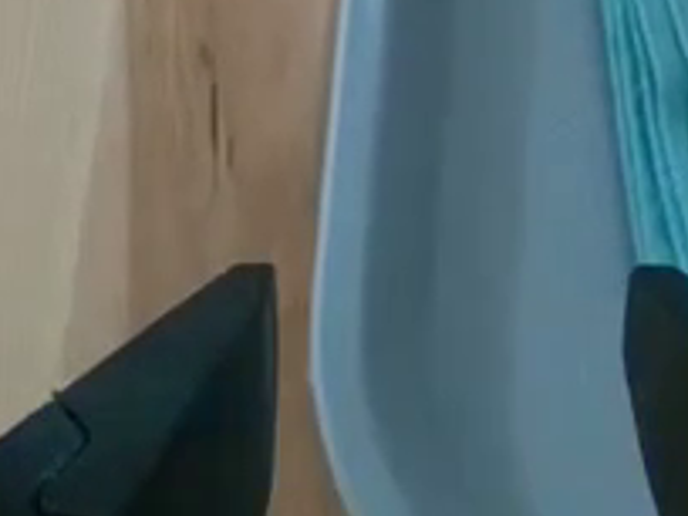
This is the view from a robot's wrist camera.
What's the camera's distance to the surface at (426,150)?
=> About 0.195 m.
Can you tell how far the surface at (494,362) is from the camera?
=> About 0.195 m.
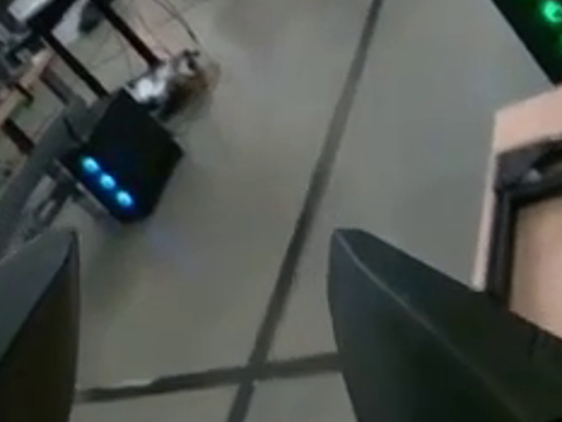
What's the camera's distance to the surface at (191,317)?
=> About 2.926 m.
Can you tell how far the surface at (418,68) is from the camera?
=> About 3.199 m.
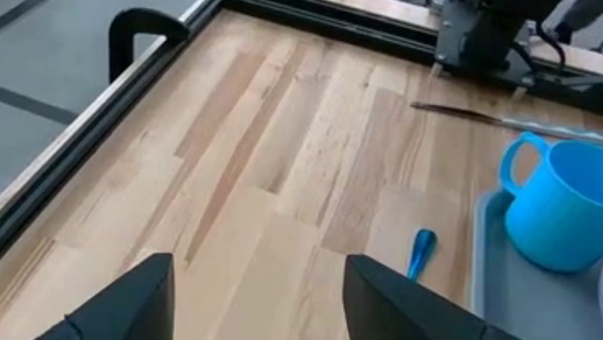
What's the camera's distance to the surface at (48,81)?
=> About 1.920 m.
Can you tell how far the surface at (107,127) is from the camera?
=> About 0.527 m.
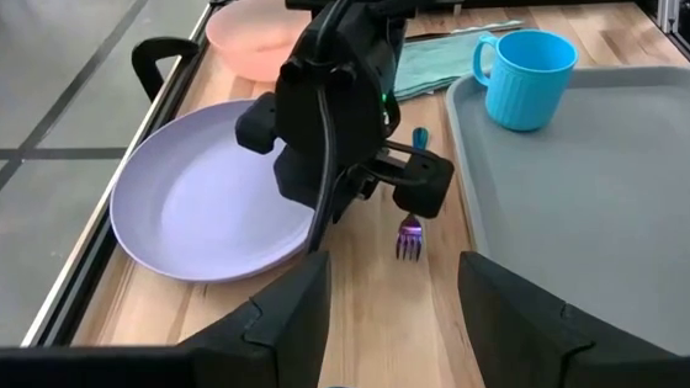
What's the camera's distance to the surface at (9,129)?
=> About 1.991 m.
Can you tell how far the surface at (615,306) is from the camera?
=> About 0.328 m.
